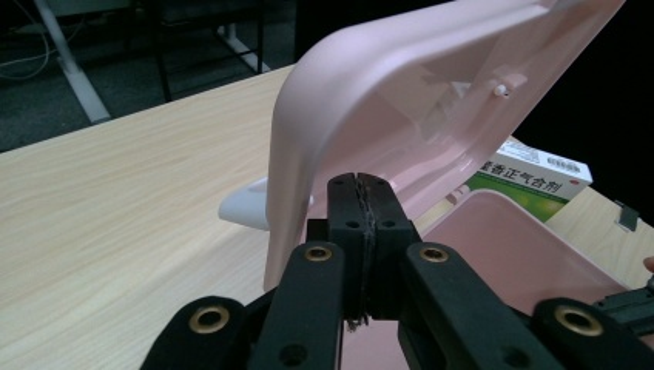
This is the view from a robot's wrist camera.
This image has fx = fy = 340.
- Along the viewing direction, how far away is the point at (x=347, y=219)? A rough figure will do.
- Around 9 cm.
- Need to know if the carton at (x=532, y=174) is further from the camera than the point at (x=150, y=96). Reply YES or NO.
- NO.
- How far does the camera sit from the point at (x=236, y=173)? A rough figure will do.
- Around 42 cm.
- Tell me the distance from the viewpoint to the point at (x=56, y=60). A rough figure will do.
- Around 150 cm.
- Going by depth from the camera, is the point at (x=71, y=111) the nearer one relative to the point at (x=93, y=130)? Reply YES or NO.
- NO.
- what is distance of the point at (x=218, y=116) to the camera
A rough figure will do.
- Around 49 cm.
